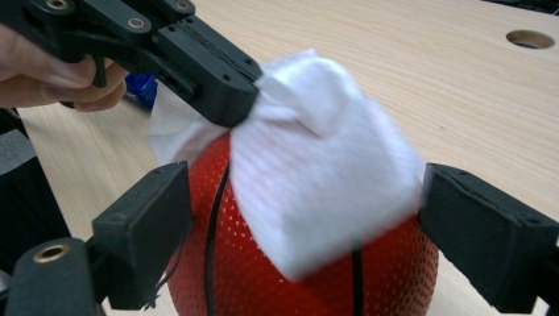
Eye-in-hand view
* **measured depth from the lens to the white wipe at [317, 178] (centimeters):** 9.7
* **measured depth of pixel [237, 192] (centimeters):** 8.8
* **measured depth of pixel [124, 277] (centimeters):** 6.2
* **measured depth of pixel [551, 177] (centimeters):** 22.4
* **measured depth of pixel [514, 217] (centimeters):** 6.0
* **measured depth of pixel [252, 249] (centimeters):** 8.5
